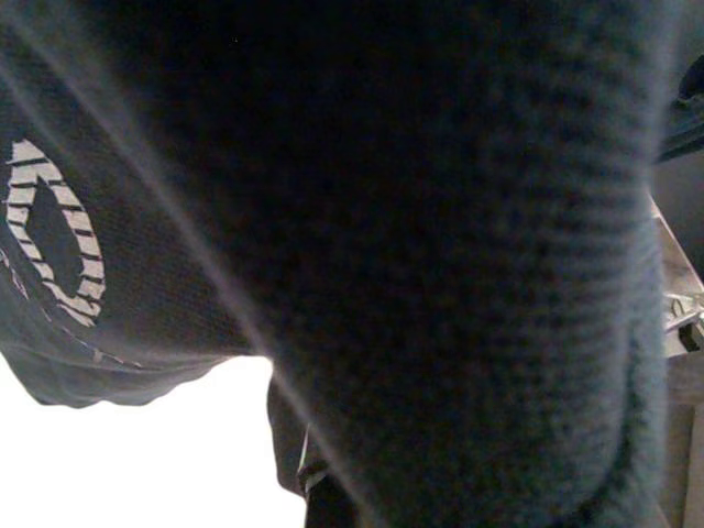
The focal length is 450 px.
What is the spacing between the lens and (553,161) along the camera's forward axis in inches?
2.48

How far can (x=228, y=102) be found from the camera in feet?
0.221

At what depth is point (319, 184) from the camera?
67mm

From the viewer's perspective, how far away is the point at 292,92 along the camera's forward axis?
65 mm

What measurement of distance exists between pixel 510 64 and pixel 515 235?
0.024 metres

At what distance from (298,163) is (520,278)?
0.037 m

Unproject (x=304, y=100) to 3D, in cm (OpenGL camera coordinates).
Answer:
(-0.7, 2.3, -6.5)

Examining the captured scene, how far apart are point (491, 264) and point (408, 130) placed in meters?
0.023

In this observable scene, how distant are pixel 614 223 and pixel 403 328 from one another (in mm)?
36

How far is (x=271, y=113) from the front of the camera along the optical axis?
2.60 inches

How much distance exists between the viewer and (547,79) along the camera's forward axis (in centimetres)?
6.2

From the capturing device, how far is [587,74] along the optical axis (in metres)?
0.061

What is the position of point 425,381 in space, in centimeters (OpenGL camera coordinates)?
(1.2, -1.9, -7.1)

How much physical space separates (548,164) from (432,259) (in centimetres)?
2.1

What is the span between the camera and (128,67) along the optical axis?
72mm

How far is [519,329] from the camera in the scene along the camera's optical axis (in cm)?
6.7

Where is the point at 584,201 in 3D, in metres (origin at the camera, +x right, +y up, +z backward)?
(0.034, 0.008, -0.065)
